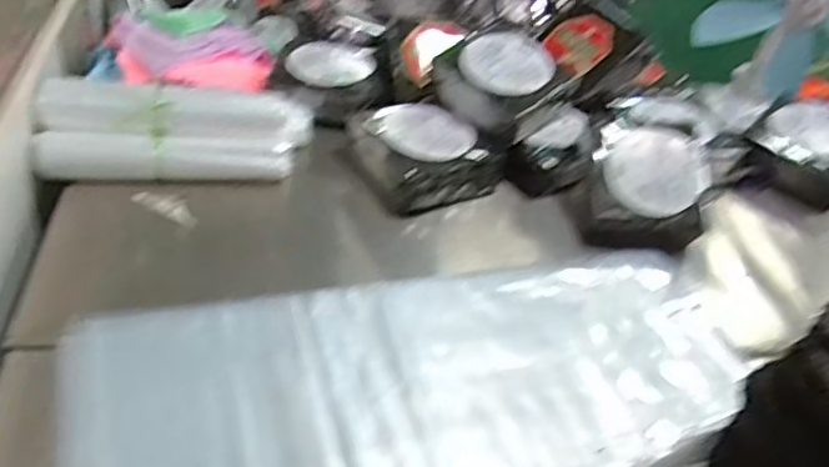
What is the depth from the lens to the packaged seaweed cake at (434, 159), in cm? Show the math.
Edge pixels: (352, 157), (503, 157)
True size across the line of sight ≈ 25.2 cm
Apparent size = 503 - 352 = 151 px
Focal length ≈ 740 px
Distance from the camera = focal length * true size / apparent size = 740 * 25.2 / 151 = 123.5 cm
